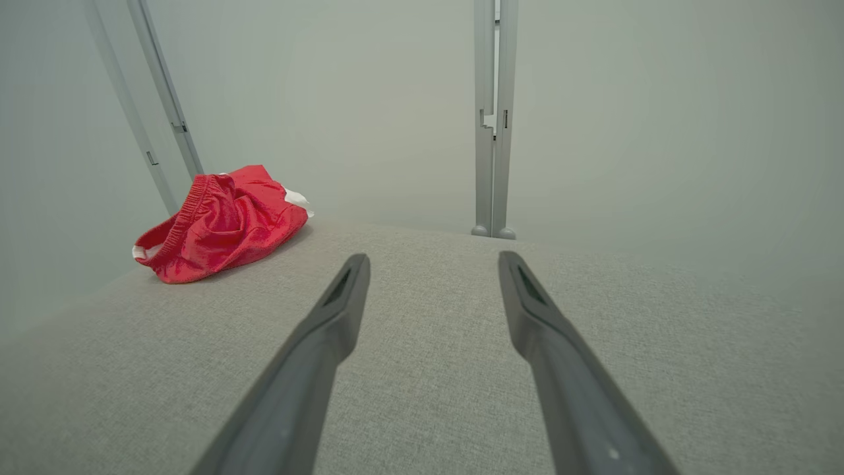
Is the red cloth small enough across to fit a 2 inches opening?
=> no
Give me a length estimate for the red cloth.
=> 8.7 inches
